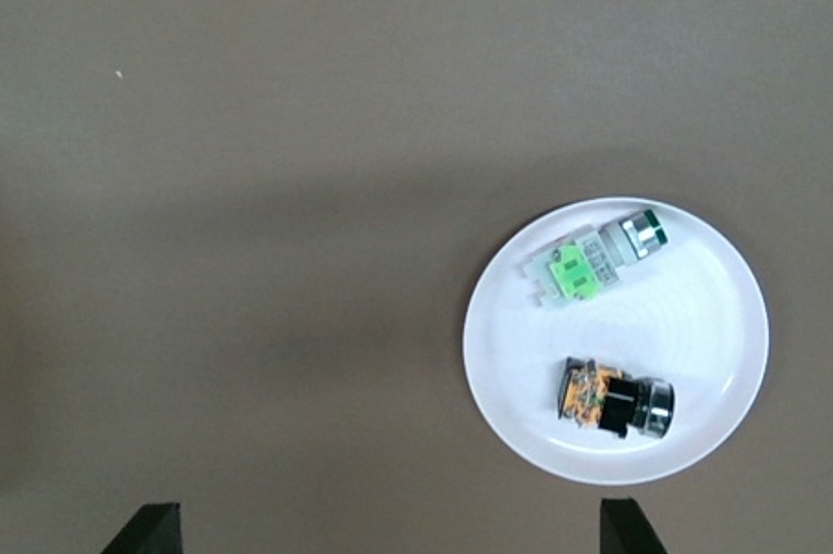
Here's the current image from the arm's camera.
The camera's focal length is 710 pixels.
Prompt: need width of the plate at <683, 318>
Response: About 19 centimetres, judging by the image.

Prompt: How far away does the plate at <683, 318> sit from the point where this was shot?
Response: It's about 44 centimetres away.

